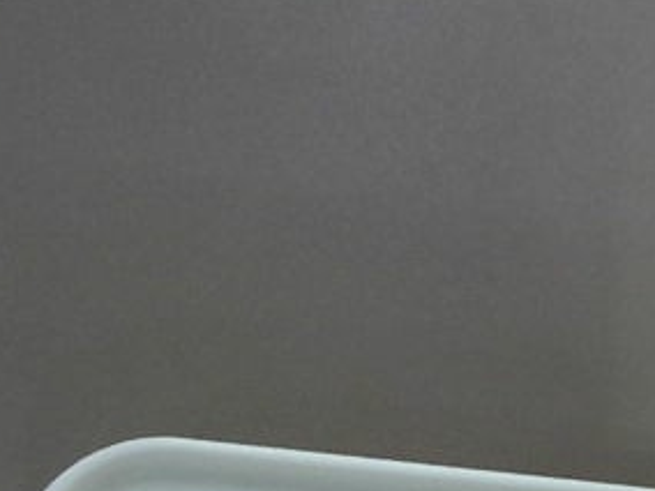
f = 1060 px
true distance the point at (40,8) to the point at (526,86) ... 12.6 centimetres.
the point at (358,441) depth value ... 26.7 centimetres.
distance from camera to the point at (284,303) ... 27.1 centimetres.
the point at (526,86) distance from lens ... 28.0 centimetres.
est. distance the point at (181,51) to the point at (358,441) ... 10.9 centimetres.
distance from camera to the point at (40,8) ... 27.7 centimetres.
the point at (545,213) distance to camera ... 27.7 centimetres.
lens-to-point at (612,40) distance ... 28.3 centimetres.
